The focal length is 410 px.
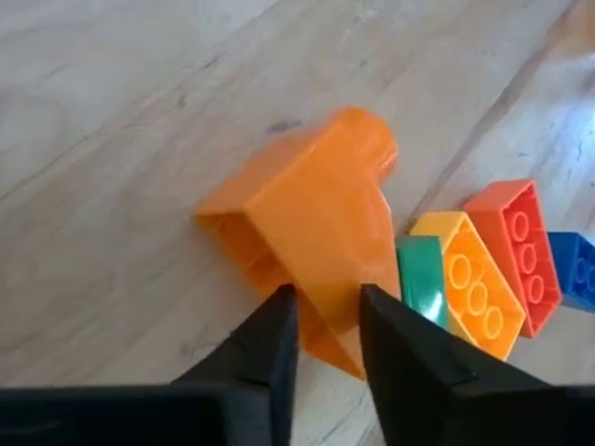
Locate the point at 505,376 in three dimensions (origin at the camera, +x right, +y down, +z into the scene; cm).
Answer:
(3.1, 2.3, 6.0)

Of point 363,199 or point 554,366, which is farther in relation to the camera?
point 554,366

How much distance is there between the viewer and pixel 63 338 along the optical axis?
0.310ft

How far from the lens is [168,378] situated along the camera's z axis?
109 mm

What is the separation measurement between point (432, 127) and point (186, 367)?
0.441 ft

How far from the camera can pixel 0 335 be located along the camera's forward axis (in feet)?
0.287

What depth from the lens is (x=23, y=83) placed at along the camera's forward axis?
90 mm

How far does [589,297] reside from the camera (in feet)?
0.715

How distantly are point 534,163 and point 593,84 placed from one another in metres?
0.095

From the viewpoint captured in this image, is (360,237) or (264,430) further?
(360,237)

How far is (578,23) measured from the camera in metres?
0.251

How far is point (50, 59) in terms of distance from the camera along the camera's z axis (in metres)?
0.093

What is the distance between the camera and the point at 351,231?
105mm

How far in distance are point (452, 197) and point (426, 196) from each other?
0.018 m

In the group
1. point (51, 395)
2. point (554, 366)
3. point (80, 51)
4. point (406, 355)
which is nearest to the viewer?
point (51, 395)

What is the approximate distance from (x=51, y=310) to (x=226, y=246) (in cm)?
4.6

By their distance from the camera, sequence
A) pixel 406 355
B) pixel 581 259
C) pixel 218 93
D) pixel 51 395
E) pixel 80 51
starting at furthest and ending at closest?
pixel 581 259 > pixel 218 93 > pixel 80 51 > pixel 406 355 > pixel 51 395

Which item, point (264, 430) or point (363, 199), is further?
point (363, 199)

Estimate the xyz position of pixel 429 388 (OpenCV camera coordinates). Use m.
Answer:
(0.021, 0.026, 0.064)

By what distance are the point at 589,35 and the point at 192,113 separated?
0.275 metres

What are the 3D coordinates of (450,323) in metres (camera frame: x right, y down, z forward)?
(0.056, 0.037, 0.148)

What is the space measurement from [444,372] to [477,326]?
107mm

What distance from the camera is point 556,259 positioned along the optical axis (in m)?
0.208
